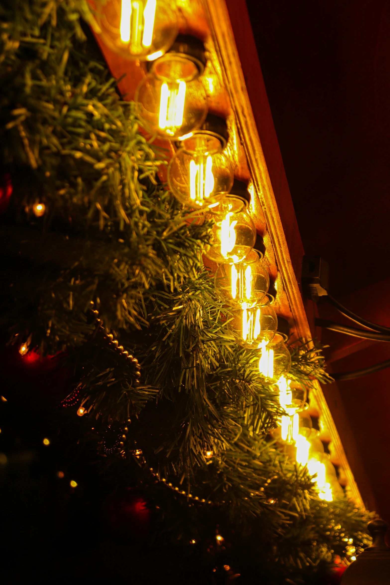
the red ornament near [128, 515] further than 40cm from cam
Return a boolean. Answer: True
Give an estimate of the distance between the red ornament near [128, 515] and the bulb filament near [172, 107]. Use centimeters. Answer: About 39.7cm
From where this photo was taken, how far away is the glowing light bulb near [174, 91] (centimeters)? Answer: About 46.3cm
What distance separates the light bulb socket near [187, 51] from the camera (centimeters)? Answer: About 45.3cm
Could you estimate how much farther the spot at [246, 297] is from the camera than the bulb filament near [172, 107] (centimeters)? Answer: About 16.1cm
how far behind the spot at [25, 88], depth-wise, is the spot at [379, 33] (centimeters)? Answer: About 49.4cm
